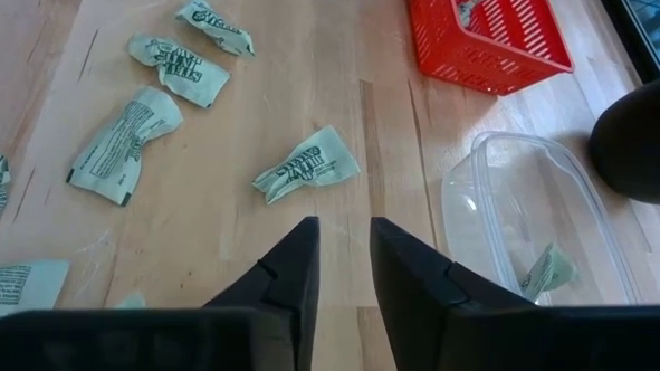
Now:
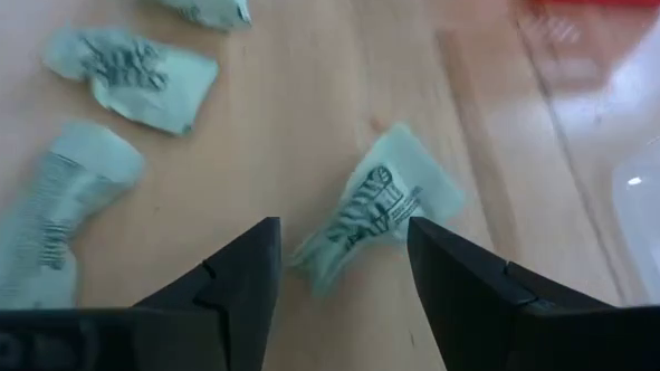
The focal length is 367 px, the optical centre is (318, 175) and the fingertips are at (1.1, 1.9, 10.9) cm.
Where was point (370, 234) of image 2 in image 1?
[301, 178]
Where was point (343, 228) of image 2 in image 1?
[286, 170]
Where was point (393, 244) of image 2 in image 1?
[313, 189]
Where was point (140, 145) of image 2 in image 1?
[181, 110]
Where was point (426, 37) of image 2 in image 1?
[354, 83]
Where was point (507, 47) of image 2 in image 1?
[401, 99]
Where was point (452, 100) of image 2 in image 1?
[363, 121]
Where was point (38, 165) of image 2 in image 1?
[126, 107]
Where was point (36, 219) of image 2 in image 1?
[126, 133]
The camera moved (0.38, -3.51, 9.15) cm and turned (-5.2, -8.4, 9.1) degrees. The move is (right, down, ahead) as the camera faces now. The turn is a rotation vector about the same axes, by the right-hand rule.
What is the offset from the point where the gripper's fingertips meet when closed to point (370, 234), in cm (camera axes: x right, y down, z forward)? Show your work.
Same point in image 1: (301, 178)
Lens distortion: small
Corrected for the turn = (301, 178) rotated by (5.2, 8.4, -9.1) degrees = (353, 143)
Disparity in y = 143 - 234 = -91 px
Pixels from centre = 143 - 175 = -32 px
Depth = (focal length · move down - pixels from centre · move ahead) / disparity = (367 · (-3.51) - (-32) · 9.15) / (-91) = (-1288.17 - (-292.8)) / (-91) = -995.37 / (-91) = 10.9 cm
Right of the camera = (x - centre x) · depth / focal length = (370 - 318) · 10.9 / 367 = 1.5 cm
Down from the camera = (y - centre y) · depth / focal length = (234 - 175) · 10.9 / 367 = 1.8 cm
Offset = (right, down, depth) - fingertips = (1.5, 1.8, 10.9) - (1.1, 1.9, 10.9) = (0.4, -0.1, 0.0) cm
Between the fingers? yes
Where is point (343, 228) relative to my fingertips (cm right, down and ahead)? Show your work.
Same point in image 1: (286, 170)
Lens distortion: small
Corrected for the turn = (286, 170) rotated by (5.2, 8.4, -9.1) degrees = (337, 138)
Disparity in y = 138 - 228 = -90 px
Pixels from centre = 138 - 175 = -37 px
Depth = (focal length · move down - pixels from centre · move ahead) / disparity = (367 · (-3.51) - (-37) · 9.15) / (-90) = (-1288.17 - (-338.55)) / (-90) = -949.62 / (-90) = 10.6 cm
Right of the camera = (x - centre x) · depth / focal length = (343 - 318) · 10.6 / 367 = 0.7 cm
Down from the camera = (y - centre y) · depth / focal length = (228 - 175) · 10.6 / 367 = 1.5 cm
Offset = (right, down, depth) - fingertips = (0.7, 1.5, 10.6) - (1.1, 1.9, 10.9) = (-0.4, -0.4, -0.3) cm
Between the fingers? yes
